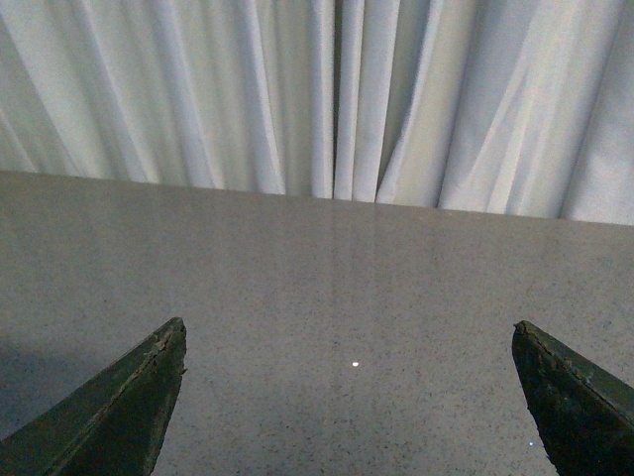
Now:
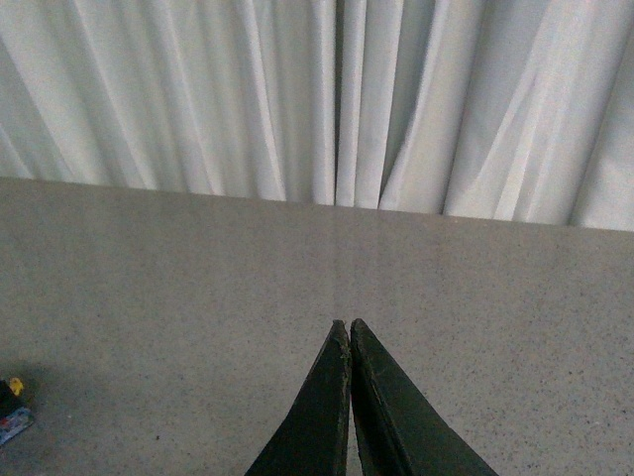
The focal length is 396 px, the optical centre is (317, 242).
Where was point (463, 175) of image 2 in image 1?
[457, 169]
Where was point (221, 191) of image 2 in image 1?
[222, 185]
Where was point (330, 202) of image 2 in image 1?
[328, 196]
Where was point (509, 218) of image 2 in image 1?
[502, 211]
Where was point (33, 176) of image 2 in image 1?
[37, 169]
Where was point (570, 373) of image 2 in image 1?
hidden
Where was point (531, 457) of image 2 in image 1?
[517, 429]
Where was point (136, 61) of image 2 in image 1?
[140, 57]
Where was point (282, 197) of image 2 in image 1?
[282, 191]
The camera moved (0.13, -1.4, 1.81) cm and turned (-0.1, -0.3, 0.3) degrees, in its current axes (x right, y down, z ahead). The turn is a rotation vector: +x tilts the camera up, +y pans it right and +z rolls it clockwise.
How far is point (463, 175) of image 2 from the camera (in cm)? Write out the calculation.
In image 1: (457, 169)
Lens distortion: small
Corrected for the turn = (457, 169) rotated by (0.1, 0.3, -0.3) degrees = (459, 167)
Parallax in y = 167 - 175 = -8 px, too small to triangulate
Estimated depth ≈ 56.6 cm
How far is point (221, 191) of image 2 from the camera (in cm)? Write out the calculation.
In image 1: (222, 185)
Lens distortion: small
Corrected for the turn = (222, 185) rotated by (0.1, 0.3, -0.3) degrees = (224, 185)
Parallax in y = 185 - 191 = -6 px, too small to triangulate
Estimated depth ≈ 74.1 cm
